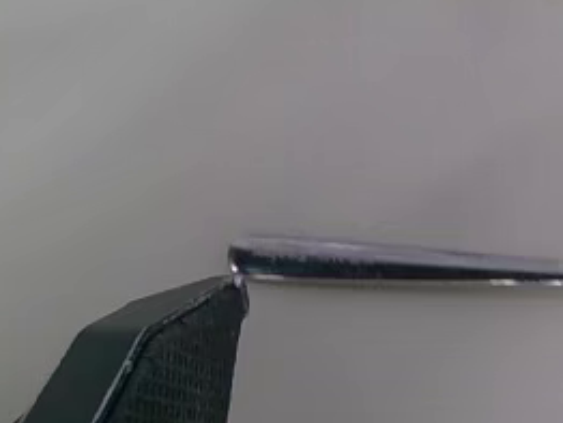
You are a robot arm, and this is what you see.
**Question:** Tell me how far into the scene pixel (x=497, y=3) sits, measured from the camera.
a) 18 centimetres
b) 9 centimetres
c) 13 centimetres
d) 27 centimetres
**Answer:** d

**Question:** Which of pixel (x=151, y=329) or pixel (x=473, y=243) is the shorter distance from the camera?
a) pixel (x=151, y=329)
b) pixel (x=473, y=243)
**Answer:** a

**Question:** Kindly provide the distance between pixel (x=473, y=243) and pixel (x=151, y=329).
a) 15 centimetres
b) 8 centimetres
**Answer:** a

**Question:** What's the depth to pixel (x=48, y=421)?
a) 3 centimetres
b) 11 centimetres
c) 4 centimetres
d) 7 centimetres
**Answer:** d

